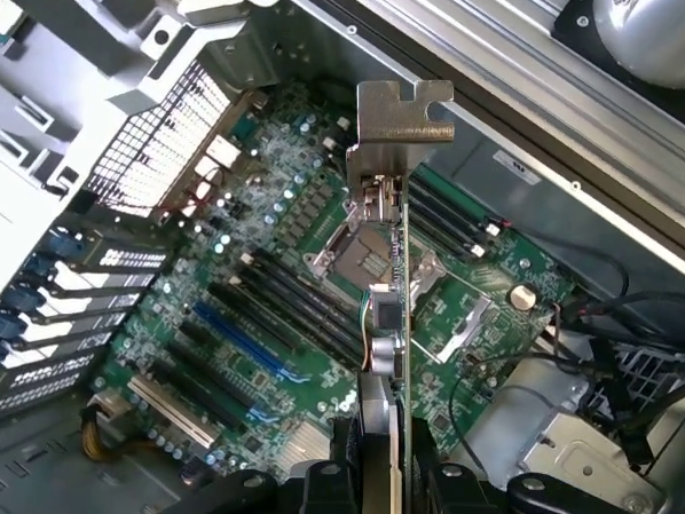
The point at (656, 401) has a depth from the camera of 27.7 centimeters.
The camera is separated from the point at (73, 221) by 27.6 centimeters.
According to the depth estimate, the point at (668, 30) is 33.8 centimeters from the camera.
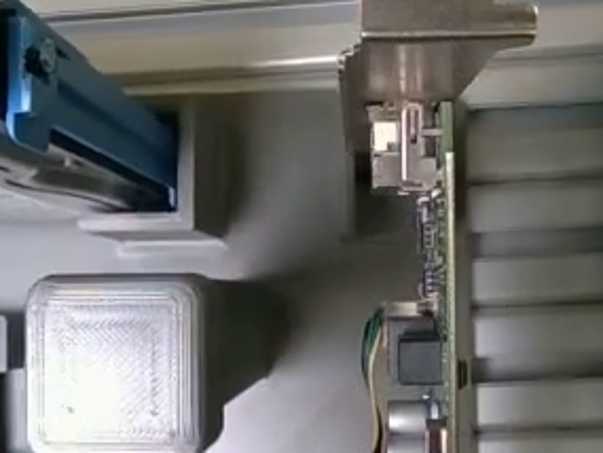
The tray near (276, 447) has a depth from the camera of 26.6 centimeters.
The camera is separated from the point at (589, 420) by 26.0 centimeters.
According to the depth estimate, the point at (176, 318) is 12.9 centimeters from the camera.
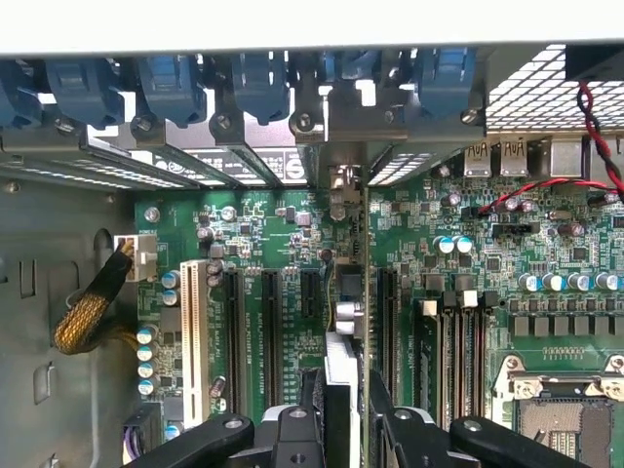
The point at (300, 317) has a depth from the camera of 20.9 centimeters.
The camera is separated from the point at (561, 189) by 20.1 centimeters.
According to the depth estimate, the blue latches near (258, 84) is 8.2 centimeters from the camera.
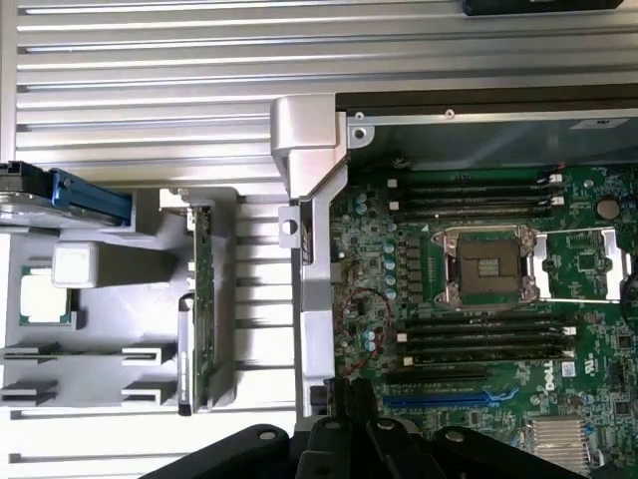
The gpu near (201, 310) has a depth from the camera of 30.9 centimeters.
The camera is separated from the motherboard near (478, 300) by 35.5 centimeters.
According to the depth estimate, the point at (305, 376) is 20.5 centimeters from the camera.
